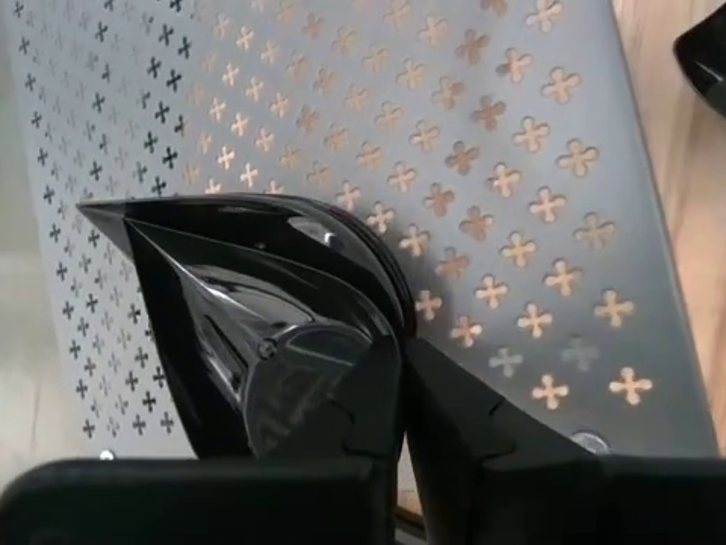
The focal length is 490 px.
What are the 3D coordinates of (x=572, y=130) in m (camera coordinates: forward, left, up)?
(0.105, -0.045, 0.030)

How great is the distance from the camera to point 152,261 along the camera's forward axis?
135 millimetres

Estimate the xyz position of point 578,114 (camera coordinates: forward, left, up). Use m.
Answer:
(0.104, -0.046, 0.033)

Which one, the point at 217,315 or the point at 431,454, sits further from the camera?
the point at 217,315

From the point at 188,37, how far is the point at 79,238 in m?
0.09

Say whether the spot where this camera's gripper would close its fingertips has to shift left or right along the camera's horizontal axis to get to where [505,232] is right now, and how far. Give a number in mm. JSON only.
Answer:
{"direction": "right", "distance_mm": 24}

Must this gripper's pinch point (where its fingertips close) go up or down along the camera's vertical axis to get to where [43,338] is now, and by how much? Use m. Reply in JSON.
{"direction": "down", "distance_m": 0.265}

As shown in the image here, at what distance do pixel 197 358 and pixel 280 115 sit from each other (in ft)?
0.24

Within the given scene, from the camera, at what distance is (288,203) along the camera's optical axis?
0.410 feet

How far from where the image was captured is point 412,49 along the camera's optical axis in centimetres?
12.2

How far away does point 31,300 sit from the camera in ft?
6.98

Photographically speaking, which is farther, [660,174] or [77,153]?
[660,174]

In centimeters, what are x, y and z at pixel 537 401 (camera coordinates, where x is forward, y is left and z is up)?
(11.1, -4.0, -2.9)

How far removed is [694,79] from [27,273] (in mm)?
2527

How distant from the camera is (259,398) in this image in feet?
0.42

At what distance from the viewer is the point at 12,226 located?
7.152ft

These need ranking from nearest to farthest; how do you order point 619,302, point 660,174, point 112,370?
point 619,302
point 112,370
point 660,174

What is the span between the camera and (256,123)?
0.15 m

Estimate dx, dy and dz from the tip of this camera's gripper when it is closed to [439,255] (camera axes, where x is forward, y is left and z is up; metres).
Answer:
(0.011, -0.010, 0.025)

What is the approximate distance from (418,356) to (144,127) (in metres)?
0.13

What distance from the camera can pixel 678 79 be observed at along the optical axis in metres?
0.21

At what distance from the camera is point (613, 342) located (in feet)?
0.34

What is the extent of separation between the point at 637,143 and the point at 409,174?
50mm

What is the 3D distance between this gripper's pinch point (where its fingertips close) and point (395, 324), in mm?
10

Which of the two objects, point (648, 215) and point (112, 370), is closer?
point (648, 215)

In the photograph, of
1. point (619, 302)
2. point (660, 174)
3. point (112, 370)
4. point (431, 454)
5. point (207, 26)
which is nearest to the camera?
point (431, 454)

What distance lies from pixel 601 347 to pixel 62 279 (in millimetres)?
198
